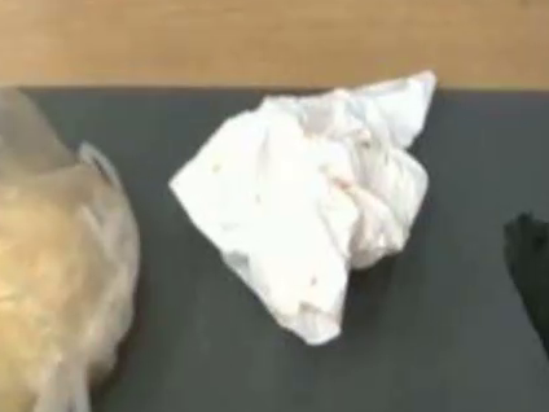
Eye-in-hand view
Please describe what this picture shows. A crumpled tissue lies on a dark surface, with a translucent plastic bag partly visible on the left and a dark object at the right edge.
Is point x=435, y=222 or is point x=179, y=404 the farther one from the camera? point x=435, y=222
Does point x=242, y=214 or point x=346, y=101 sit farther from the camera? point x=346, y=101
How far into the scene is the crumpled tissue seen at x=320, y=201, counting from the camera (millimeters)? 216
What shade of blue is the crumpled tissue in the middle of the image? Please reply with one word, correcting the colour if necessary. White
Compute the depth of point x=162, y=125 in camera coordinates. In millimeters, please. 291
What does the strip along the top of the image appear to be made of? It appears to be light brown wood.
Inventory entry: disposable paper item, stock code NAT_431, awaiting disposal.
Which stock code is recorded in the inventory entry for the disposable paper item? Stock code NAT_431
